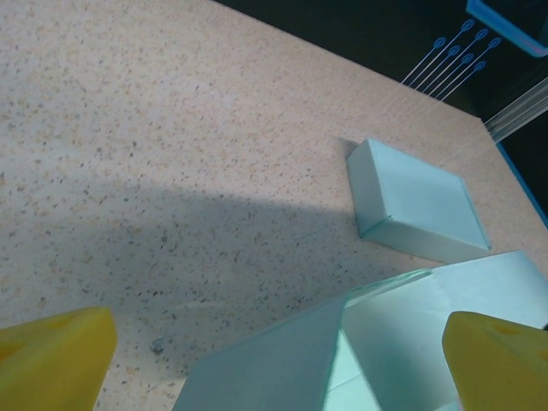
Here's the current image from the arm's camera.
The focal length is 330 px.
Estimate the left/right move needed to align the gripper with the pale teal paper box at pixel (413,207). Right: 0.134 m.
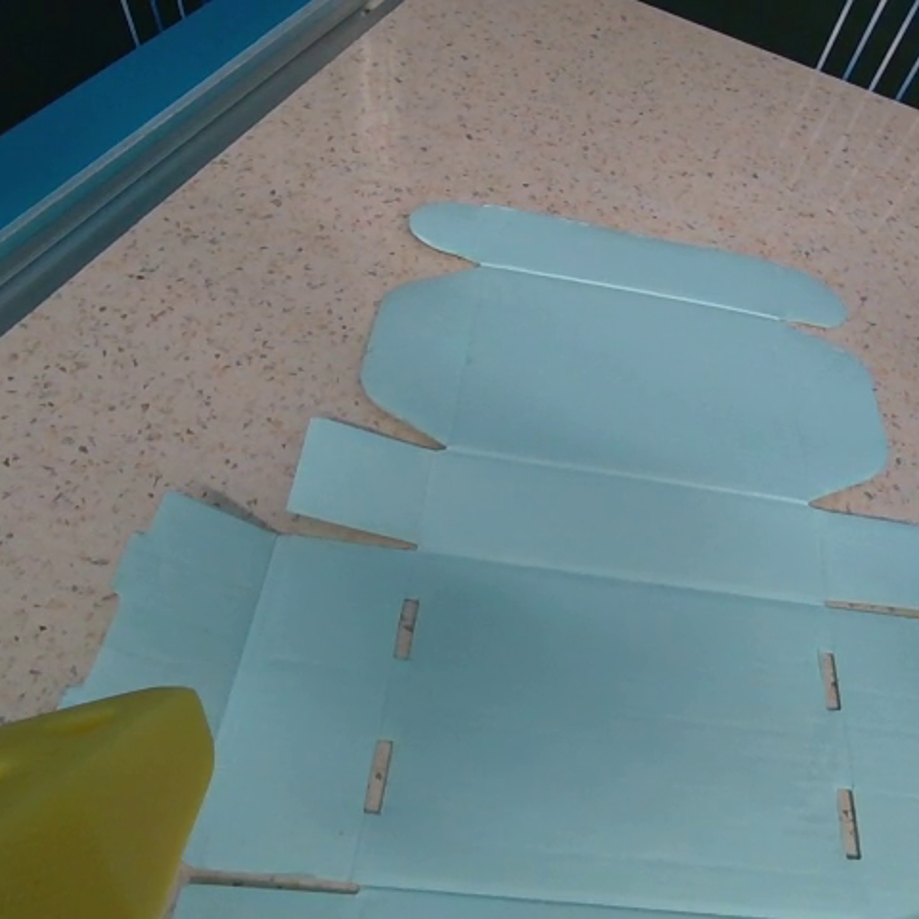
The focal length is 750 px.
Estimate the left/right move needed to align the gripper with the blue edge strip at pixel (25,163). Left: 0.255 m.
